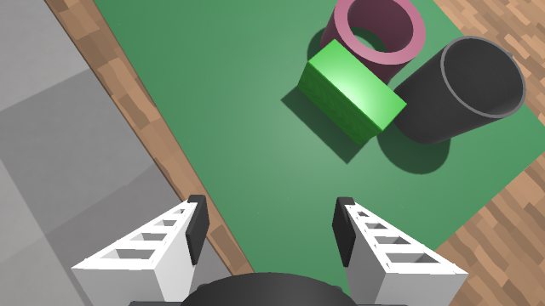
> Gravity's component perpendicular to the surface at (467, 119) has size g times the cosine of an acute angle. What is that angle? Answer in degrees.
90°
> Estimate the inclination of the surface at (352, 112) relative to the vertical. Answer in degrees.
0°
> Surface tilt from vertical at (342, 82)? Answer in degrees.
90°
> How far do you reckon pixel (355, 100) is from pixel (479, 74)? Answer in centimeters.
14.9 centimeters
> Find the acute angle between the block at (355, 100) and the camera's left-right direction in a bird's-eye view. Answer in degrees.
45°
